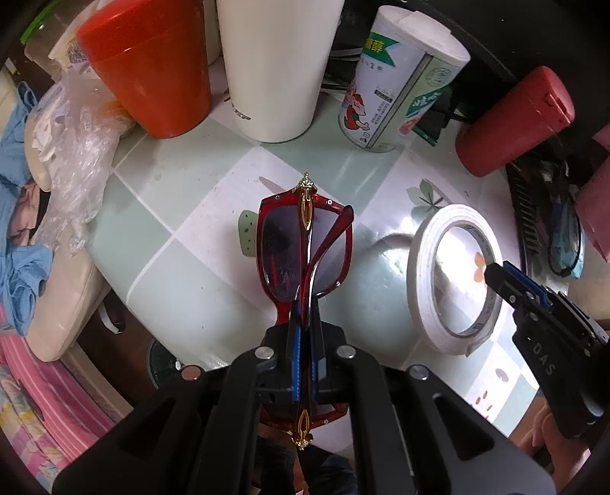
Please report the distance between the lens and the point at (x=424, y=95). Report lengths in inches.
4.5 in
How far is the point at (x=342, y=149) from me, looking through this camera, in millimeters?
189 mm
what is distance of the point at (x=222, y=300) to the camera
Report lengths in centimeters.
15.5 cm
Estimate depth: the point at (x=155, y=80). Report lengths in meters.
0.103 m
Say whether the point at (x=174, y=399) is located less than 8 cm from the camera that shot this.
yes
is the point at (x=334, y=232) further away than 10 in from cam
no
